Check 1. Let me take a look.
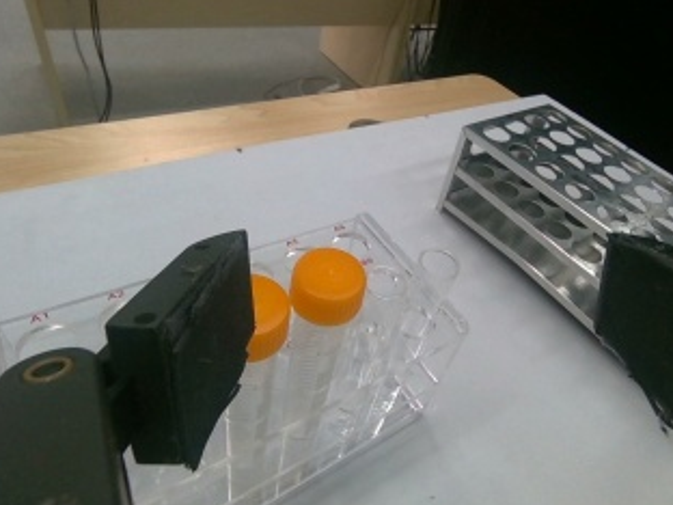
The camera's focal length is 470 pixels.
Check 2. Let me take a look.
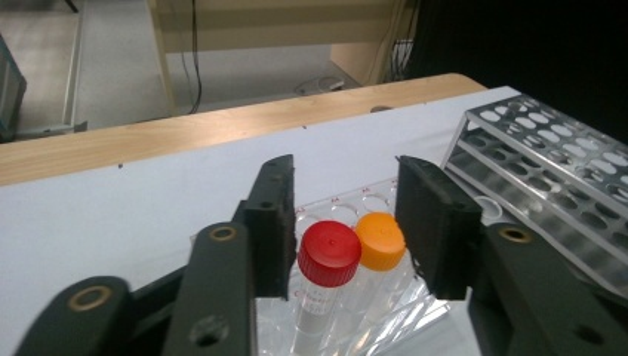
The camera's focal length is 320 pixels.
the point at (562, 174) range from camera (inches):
10.0
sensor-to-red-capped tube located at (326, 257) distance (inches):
4.1
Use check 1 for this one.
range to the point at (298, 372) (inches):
6.2
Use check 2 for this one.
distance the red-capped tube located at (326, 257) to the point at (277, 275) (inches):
1.0
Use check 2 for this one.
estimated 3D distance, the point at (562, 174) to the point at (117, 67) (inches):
90.5
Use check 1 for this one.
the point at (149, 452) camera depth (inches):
2.7
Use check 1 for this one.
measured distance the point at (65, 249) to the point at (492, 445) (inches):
10.3
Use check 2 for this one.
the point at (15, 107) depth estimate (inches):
53.8
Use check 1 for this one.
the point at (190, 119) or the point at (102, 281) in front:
point at (102, 281)
